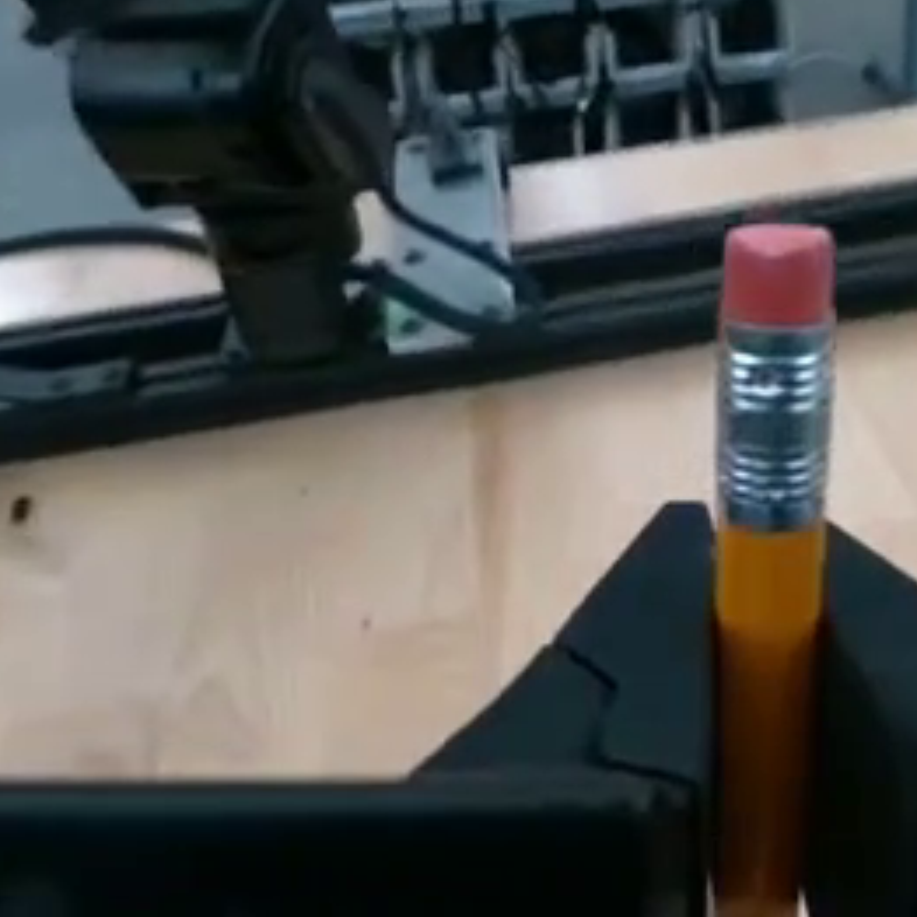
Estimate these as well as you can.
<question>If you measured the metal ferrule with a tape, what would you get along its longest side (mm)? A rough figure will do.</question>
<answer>14 millimetres</answer>
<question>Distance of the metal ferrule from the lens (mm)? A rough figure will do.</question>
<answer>76 millimetres</answer>
